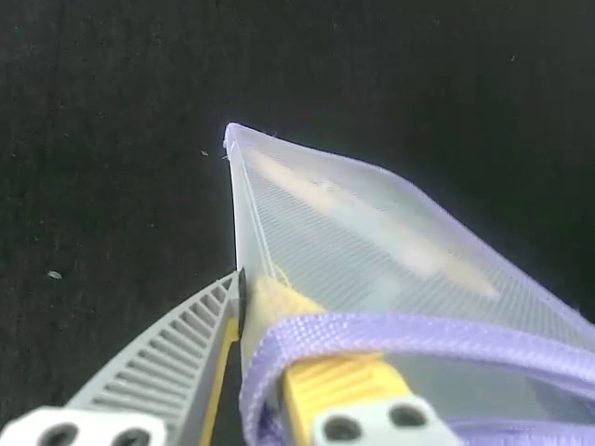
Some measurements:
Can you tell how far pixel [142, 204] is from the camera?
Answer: 10.9 inches.
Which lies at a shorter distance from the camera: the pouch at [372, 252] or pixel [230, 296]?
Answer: Pixel [230, 296].
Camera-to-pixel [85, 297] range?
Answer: 10.5 inches.
